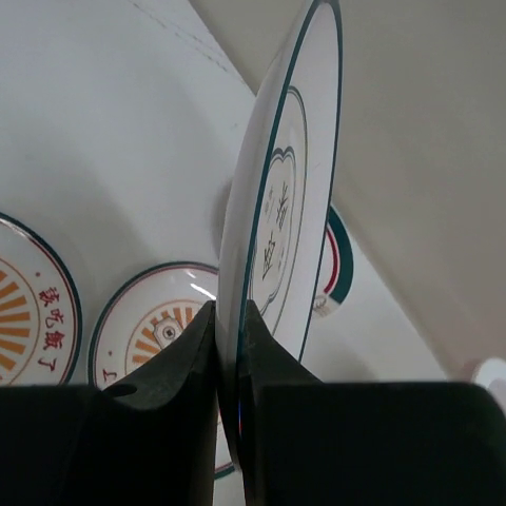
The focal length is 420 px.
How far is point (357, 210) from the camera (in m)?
0.53
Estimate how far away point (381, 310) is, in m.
0.53
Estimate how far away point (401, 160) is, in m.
0.47
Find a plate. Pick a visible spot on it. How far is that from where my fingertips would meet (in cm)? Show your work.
Where the fingertips would meet: at (232, 309), depth: about 14.9 cm
Plate: at (154, 306), depth: about 35.0 cm
Ahead = object depth - fingertip depth = 35.0 - 14.9 = 20.1 cm
Right of the fingertips: about -7.2 cm
Down from the fingertips: about 2.3 cm
Total distance = sqrt(ahead^2 + right^2 + down^2) = sqrt(20.1^2 + (-7.2)^2 + 2.3^2) = 21.5 cm
